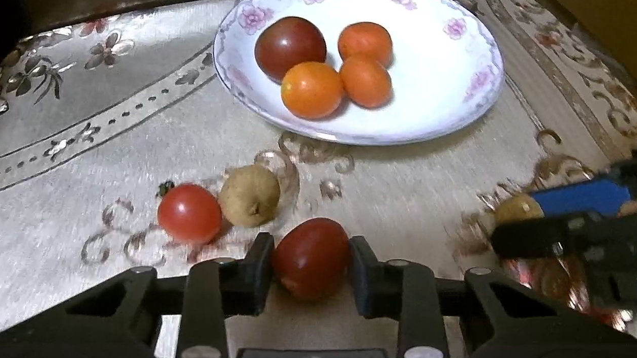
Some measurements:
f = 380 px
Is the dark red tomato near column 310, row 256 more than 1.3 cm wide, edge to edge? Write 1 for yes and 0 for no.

1

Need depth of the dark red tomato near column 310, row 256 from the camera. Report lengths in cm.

13

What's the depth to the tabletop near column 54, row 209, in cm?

18

